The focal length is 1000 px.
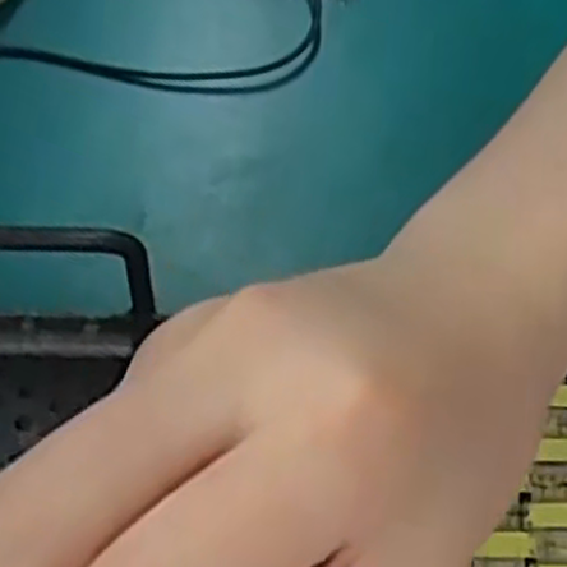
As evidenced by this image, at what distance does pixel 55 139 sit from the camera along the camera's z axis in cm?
33.4

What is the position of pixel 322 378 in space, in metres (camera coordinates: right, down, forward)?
(0.006, 0.015, 0.154)

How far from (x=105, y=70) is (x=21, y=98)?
2.9cm

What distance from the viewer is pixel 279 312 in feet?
0.55

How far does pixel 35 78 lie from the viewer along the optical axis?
1.108ft

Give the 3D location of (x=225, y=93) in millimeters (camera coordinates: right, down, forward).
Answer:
(-20, -65, 341)

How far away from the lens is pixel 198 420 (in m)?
0.15

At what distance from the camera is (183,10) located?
0.35m

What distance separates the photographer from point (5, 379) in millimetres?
290

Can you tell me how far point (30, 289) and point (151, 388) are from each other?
0.13 meters

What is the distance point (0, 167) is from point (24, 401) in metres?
0.09

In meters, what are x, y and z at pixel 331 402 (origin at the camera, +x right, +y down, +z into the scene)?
(0.007, 0.018, 0.150)

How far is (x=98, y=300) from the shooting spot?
283mm

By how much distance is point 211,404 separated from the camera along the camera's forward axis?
0.508 ft

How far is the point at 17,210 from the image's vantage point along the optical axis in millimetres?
336

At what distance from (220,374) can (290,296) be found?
0.02m
